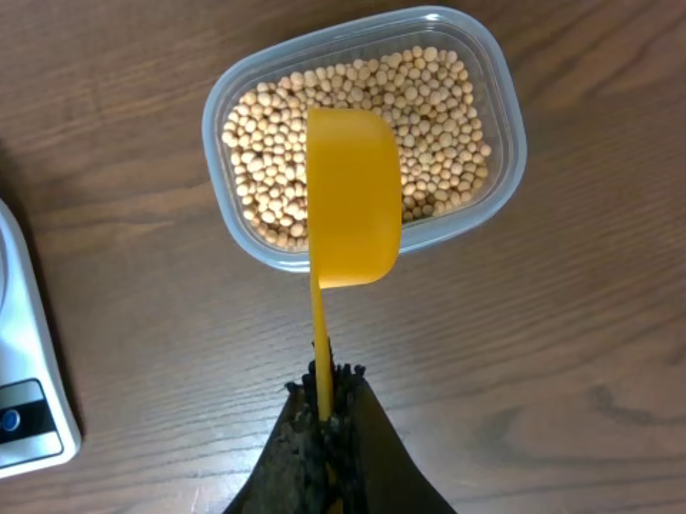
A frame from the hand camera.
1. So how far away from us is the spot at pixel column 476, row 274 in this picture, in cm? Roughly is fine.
31 centimeters
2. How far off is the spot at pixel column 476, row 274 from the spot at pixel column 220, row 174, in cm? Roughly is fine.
18 centimeters
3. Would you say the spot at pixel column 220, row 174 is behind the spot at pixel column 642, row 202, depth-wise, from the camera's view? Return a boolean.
false
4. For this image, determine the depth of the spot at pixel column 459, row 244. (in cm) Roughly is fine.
31 centimeters
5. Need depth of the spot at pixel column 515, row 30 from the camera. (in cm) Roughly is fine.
31 centimeters
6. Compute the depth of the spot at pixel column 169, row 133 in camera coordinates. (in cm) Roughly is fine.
31 centimeters
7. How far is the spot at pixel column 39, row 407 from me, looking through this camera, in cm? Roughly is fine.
29 centimeters
